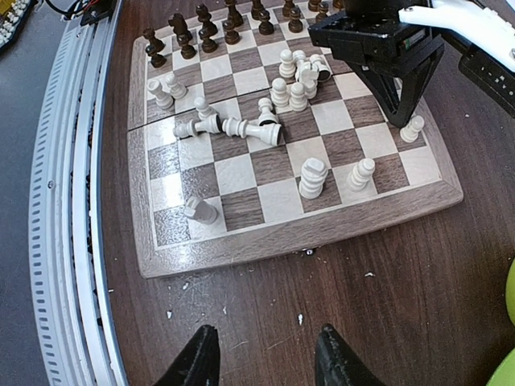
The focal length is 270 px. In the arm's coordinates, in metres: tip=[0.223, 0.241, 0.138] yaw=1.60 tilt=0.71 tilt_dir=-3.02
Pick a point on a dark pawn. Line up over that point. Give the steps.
Dark pawn: pixel (231, 35)
Spot straight below the gripper: (279, 301)
Gap right in the picture ≈ -0.037 m
Gap up in the picture ≈ 0.253 m
Picture right, in the arm's axes = (cos(yaw), sin(yaw)) = (cos(1.60), sin(1.60)) = (-0.029, 1.000)
Picture up, in the arm's axes = (-sin(yaw), cos(yaw)) = (-1.000, -0.029)
Move = gap right * picture right + gap up * picture up = -0.037 * (-0.029, 1.000) + 0.253 * (-1.000, -0.029) = (-0.252, -0.044) m
Goal = tip + move = (0.223, 0.241) + (-0.252, -0.044) = (-0.029, 0.197) m
Length of the move = sqrt((-0.252)^2 + (-0.044)^2) = 0.256 m
Lined up to begin with (within 0.02 m)? 0.256 >= 0.02, so no
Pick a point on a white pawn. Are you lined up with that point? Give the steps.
White pawn: pixel (410, 132)
Spot straight below the gripper: (279, 301)
Gap right in the picture ≈ 0.116 m
Gap up in the picture ≈ 0.128 m
Picture right, in the arm's axes = (cos(yaw), sin(yaw)) = (cos(1.60), sin(1.60)) = (-0.029, 1.000)
Picture up, in the arm's axes = (-sin(yaw), cos(yaw)) = (-1.000, -0.029)
Move = gap right * picture right + gap up * picture up = 0.116 * (-0.029, 1.000) + 0.128 * (-1.000, -0.029) = (-0.131, 0.112) m
Goal = tip + move = (0.223, 0.241) + (-0.131, 0.112) = (0.092, 0.353) m
Length of the move = sqrt((-0.131)^2 + 0.112^2) = 0.172 m
Lined up (within 0.02 m)? 0.172 >= 0.02, so no
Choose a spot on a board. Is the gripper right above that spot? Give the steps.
Board: pixel (247, 177)
Spot straight below the gripper: (279, 301)
Gap right in the picture ≈ -0.021 m
Gap up in the picture ≈ 0.100 m
Picture right, in the arm's axes = (cos(yaw), sin(yaw)) = (cos(1.60), sin(1.60)) = (-0.029, 1.000)
Picture up, in the arm's axes = (-sin(yaw), cos(yaw)) = (-1.000, -0.029)
Move = gap right * picture right + gap up * picture up = -0.021 * (-0.029, 1.000) + 0.100 * (-1.000, -0.029) = (-0.099, -0.024) m
Goal = tip + move = (0.223, 0.241) + (-0.099, -0.024) = (0.124, 0.217) m
Length of the move = sqrt((-0.099)^2 + (-0.024)^2) = 0.102 m
Lined up (within 0.02 m)? 0.102 >= 0.02, so no
